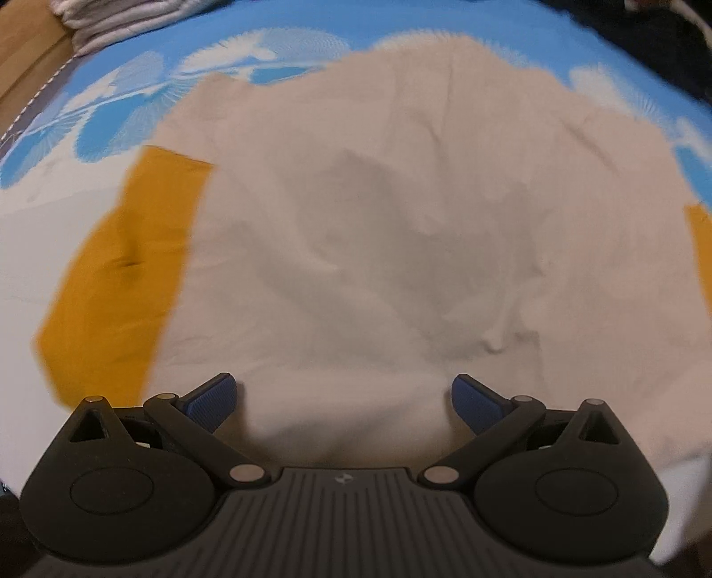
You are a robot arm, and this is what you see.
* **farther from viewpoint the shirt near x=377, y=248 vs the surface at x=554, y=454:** shirt near x=377, y=248
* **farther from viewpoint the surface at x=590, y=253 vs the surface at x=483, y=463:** surface at x=590, y=253
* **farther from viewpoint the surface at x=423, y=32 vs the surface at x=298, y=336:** surface at x=423, y=32
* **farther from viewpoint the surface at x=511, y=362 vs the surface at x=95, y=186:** surface at x=95, y=186
